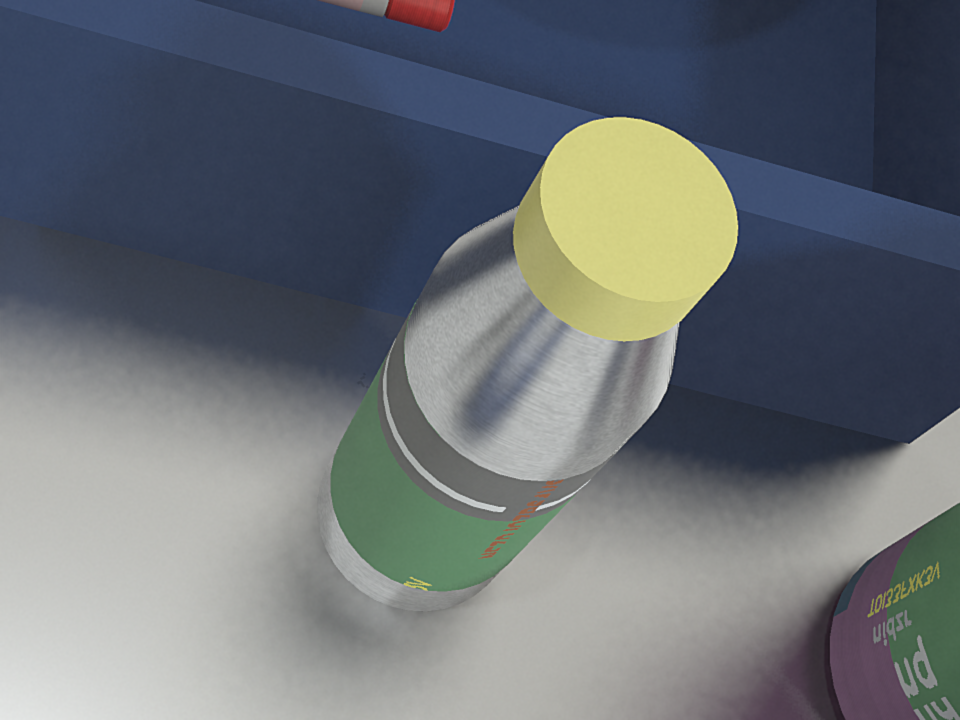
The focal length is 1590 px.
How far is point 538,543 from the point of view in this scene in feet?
1.143

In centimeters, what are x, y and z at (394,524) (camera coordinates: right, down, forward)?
(-1.6, 3.1, 29.9)

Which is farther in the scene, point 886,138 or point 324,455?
point 886,138

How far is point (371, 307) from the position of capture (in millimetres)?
360

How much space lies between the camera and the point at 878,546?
1.220 ft

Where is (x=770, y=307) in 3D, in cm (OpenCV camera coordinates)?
(6.1, -1.1, 33.7)

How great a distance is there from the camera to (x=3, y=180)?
332mm

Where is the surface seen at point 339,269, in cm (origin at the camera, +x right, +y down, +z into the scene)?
(-3.1, -2.0, 34.7)

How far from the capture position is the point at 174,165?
31.8 cm

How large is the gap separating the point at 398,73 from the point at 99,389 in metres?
0.096

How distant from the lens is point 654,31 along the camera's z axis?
0.414m

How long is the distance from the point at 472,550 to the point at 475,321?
0.221 ft

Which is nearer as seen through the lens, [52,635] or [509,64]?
[52,635]

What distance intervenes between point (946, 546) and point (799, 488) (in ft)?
0.202

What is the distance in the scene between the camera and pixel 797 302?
334 mm

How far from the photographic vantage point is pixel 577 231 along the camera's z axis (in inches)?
8.75

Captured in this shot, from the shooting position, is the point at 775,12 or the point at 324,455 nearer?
the point at 324,455

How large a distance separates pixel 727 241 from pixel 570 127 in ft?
0.267

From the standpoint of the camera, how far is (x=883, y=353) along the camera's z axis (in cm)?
34.8

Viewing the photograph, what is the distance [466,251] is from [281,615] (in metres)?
0.108

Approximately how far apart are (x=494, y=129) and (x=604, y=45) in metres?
0.119

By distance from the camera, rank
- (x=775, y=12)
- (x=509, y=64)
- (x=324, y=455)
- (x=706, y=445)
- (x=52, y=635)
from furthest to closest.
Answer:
(x=775, y=12) > (x=509, y=64) > (x=706, y=445) > (x=324, y=455) > (x=52, y=635)

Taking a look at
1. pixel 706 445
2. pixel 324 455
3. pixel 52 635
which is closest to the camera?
pixel 52 635
